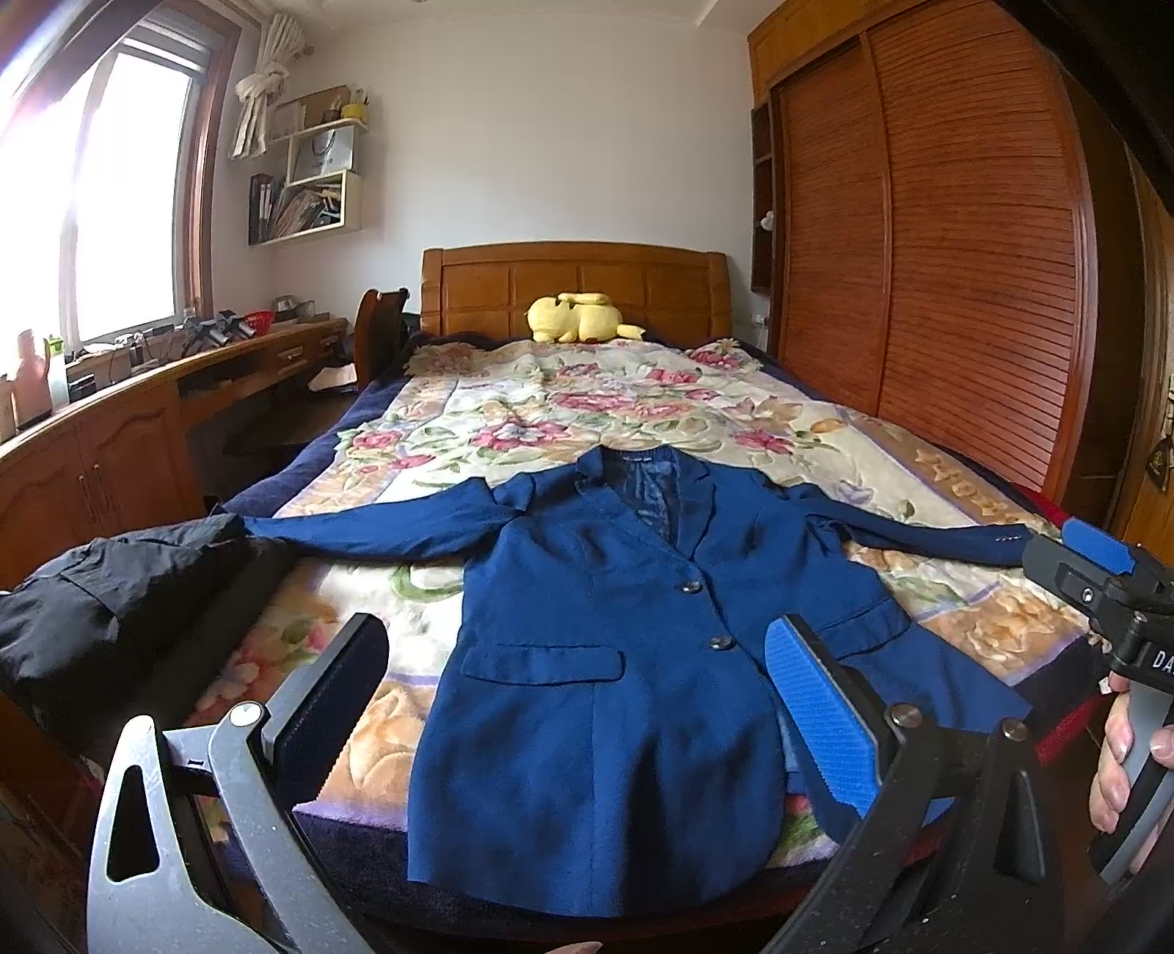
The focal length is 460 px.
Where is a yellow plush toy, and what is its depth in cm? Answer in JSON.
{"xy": [564, 319], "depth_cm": 163.8}
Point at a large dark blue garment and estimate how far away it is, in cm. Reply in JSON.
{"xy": [601, 766], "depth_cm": 24.1}
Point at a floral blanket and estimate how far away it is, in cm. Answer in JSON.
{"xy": [666, 392], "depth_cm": 125.3}
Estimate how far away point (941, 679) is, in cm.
27.8
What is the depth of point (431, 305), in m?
1.79
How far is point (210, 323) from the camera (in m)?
1.09
